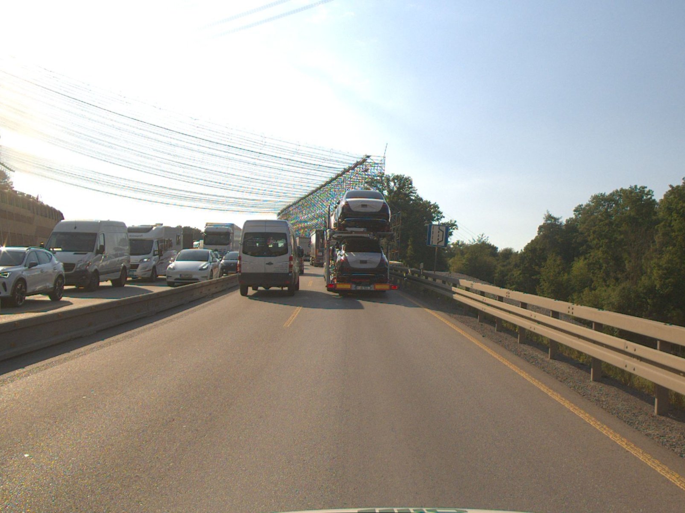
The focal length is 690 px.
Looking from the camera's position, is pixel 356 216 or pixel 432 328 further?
pixel 356 216

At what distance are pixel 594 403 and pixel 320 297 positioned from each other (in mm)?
16936

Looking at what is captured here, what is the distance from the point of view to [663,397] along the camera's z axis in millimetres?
8131

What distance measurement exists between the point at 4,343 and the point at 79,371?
5.18ft

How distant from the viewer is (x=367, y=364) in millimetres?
9752

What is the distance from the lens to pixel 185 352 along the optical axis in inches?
423

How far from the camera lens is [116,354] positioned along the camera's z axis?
10527 mm

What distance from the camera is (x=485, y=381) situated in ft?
28.1

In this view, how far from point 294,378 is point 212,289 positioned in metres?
17.1

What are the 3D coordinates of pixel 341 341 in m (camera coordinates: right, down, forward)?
(-0.01, 1.44, 12.22)

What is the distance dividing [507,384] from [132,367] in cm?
498

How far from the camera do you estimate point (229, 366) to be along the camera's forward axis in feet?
31.1

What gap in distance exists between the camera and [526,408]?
22.7 feet

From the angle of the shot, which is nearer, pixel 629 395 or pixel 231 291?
pixel 629 395

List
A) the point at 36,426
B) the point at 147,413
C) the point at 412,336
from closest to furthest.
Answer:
the point at 36,426, the point at 147,413, the point at 412,336

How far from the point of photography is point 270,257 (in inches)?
938

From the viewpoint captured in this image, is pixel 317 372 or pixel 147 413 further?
pixel 317 372

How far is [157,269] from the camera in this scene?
114 feet

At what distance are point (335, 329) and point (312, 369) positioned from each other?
4819 mm

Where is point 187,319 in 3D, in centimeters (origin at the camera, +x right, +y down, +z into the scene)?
(-352, 137, 1592)

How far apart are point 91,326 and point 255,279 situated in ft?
35.1

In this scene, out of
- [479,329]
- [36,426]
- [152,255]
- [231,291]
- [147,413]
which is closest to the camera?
[36,426]

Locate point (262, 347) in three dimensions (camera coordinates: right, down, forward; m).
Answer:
(-1.30, 1.41, 11.35)
